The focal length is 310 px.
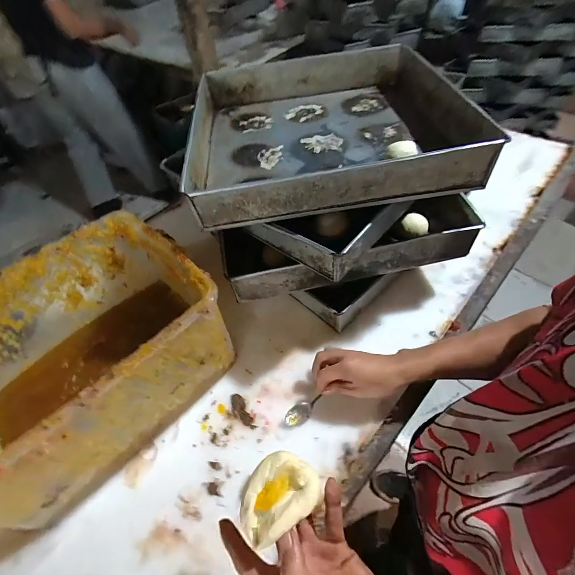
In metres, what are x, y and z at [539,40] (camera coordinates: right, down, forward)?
(1.116, -1.096, 1.396)

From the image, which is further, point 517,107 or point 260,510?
point 517,107

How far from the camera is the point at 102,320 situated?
54.9cm

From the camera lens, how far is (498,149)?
38.2 centimetres

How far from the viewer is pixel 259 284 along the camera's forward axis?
49.6cm

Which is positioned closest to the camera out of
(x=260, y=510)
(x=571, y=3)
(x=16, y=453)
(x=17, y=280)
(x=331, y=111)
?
(x=260, y=510)

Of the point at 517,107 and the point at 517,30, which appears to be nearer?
the point at 517,30

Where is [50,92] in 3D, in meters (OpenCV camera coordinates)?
(-1.194, -0.986, 1.589)

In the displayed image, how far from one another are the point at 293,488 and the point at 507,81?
193.8 cm

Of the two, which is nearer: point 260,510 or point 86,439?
point 260,510

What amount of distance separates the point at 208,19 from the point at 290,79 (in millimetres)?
1732

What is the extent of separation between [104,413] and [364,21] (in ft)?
5.46

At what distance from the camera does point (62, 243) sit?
0.49 meters

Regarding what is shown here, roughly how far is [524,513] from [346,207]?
35.7 centimetres

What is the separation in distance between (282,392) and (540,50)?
1.94m

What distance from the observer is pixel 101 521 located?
0.41 m

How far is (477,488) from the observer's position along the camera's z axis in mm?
274

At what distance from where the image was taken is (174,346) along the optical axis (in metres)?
0.39

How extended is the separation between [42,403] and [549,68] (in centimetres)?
230.8

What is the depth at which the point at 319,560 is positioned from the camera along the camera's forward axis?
0.862 feet

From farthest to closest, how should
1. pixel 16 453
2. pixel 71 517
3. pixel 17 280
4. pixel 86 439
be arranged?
pixel 17 280 > pixel 71 517 > pixel 86 439 > pixel 16 453

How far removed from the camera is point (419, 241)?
0.48 m

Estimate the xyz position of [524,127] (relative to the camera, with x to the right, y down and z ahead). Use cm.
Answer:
(126.3, -85.2, 167.5)
